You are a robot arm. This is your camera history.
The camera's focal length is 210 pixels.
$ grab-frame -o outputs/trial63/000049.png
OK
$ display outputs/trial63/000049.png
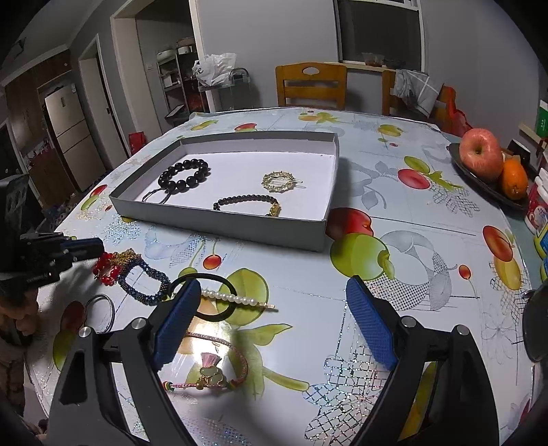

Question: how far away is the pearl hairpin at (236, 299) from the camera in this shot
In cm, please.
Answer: About 14.3 cm.

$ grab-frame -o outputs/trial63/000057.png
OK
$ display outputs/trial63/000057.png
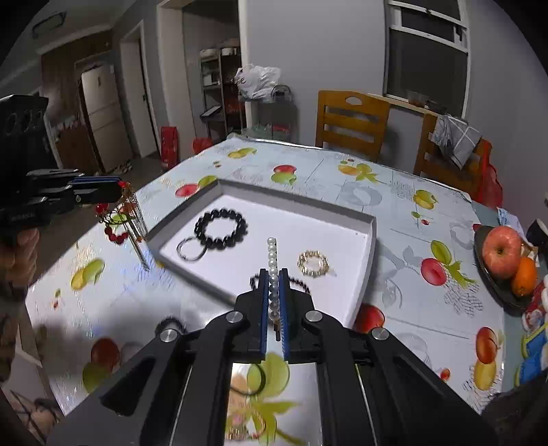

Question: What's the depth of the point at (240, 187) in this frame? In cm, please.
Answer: About 37.8 cm from the camera.

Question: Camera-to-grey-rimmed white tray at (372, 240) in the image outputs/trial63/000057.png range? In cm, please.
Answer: Roughly 26.0 cm.

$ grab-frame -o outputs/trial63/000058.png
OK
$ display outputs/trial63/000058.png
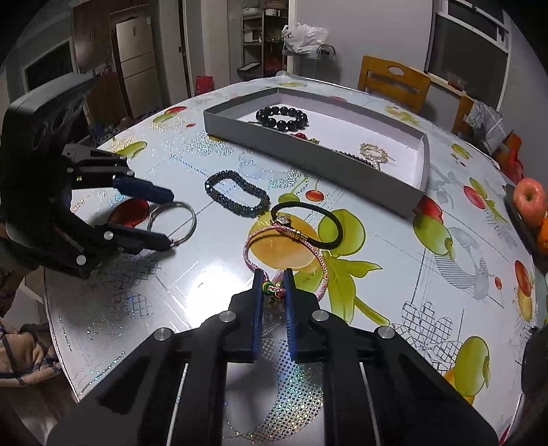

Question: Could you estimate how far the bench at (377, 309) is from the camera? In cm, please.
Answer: It's roughly 12.3 cm from the lens.

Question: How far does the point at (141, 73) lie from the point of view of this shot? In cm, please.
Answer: 210.8 cm or so.

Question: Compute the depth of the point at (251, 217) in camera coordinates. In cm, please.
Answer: Its depth is about 17.7 cm.

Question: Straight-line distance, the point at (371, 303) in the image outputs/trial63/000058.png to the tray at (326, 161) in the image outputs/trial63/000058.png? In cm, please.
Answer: Approximately 13.7 cm.

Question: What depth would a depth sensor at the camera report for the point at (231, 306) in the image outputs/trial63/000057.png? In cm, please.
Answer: I'd say 22.8 cm.

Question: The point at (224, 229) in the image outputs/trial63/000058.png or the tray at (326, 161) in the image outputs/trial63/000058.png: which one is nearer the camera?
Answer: Pretty sure it's the point at (224, 229) in the image outputs/trial63/000058.png.

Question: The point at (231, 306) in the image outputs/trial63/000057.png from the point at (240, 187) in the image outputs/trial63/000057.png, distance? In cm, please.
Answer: Looks like 22.1 cm.

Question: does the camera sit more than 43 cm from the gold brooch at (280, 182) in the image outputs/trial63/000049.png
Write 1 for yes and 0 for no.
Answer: 0

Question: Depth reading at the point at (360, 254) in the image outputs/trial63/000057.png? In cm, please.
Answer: Roughly 27.8 cm.

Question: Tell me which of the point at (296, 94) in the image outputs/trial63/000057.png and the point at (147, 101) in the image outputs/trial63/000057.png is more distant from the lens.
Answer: Probably the point at (147, 101) in the image outputs/trial63/000057.png.

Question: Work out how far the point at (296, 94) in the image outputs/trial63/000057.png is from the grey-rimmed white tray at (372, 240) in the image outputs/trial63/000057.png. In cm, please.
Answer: About 125.5 cm, straight-line.

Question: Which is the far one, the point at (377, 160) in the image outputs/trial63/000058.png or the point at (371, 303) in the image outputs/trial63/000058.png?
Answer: the point at (377, 160) in the image outputs/trial63/000058.png

